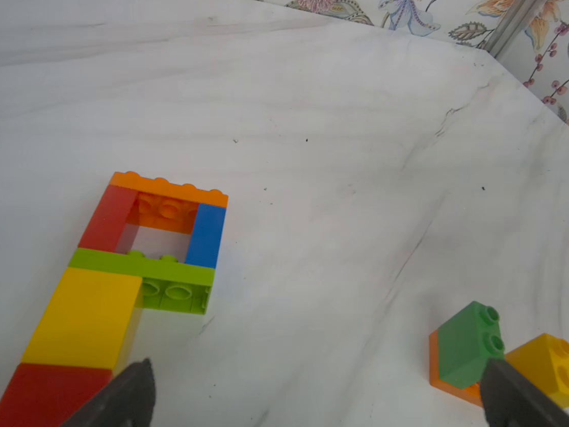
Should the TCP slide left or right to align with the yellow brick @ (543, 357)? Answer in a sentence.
The side of the gripper that the yellow brick @ (543, 357) is on is the right.
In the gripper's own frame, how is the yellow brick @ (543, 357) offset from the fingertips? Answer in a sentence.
The TCP reaches the yellow brick @ (543, 357) after a tool-frame translation of 117 mm to the right, 68 mm down and 60 mm forward.
